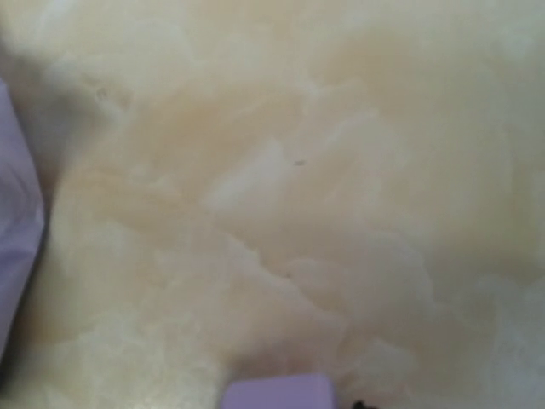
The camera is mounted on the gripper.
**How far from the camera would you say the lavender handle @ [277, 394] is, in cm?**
9.9

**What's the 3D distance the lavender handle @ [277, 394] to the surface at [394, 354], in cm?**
3.0

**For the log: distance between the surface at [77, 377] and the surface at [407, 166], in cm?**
10.4

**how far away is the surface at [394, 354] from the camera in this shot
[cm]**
9.9

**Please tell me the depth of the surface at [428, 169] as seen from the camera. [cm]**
10.1

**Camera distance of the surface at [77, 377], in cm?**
11.0

